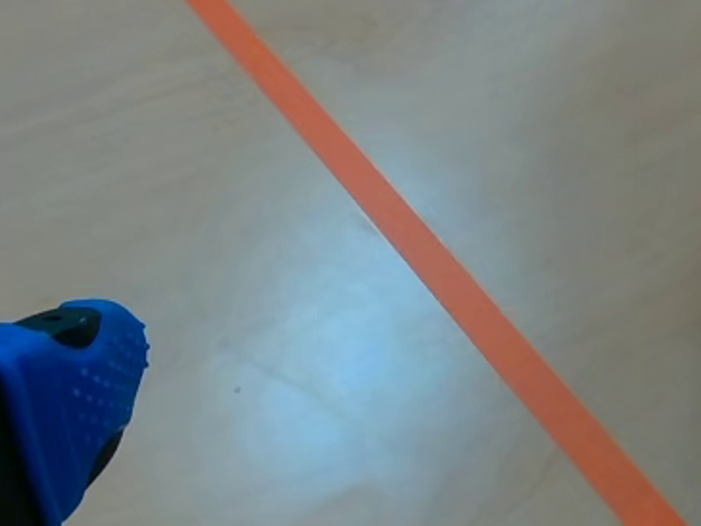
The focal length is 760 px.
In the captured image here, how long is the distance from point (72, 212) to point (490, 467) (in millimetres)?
203

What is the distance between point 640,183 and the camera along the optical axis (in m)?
0.350

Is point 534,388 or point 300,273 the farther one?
point 300,273

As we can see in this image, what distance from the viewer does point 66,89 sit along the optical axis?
368 millimetres

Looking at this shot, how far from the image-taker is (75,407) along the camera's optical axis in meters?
0.094

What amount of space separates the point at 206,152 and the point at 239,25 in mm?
87

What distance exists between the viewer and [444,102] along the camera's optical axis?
37.4 centimetres

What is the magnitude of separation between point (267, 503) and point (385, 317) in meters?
0.087

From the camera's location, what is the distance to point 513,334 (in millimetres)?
303

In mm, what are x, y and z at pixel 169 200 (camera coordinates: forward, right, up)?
(333, -78, 27)

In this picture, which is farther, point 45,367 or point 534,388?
point 534,388

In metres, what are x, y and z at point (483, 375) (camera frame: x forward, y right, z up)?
(0.292, 0.052, -0.044)

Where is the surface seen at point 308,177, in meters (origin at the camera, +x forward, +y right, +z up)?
(0.344, -0.019, 0.038)

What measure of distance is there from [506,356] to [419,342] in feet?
0.114

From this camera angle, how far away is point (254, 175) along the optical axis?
1.125 ft

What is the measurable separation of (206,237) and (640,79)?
23.7 cm

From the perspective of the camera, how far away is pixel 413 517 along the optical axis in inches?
10.26

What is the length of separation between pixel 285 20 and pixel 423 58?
7.5cm

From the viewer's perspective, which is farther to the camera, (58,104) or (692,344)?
(58,104)

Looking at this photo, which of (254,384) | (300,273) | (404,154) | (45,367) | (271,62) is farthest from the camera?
(271,62)

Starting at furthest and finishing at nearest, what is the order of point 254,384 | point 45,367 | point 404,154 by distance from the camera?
point 404,154
point 254,384
point 45,367

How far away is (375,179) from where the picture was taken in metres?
0.345

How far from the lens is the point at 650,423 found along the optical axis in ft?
0.931
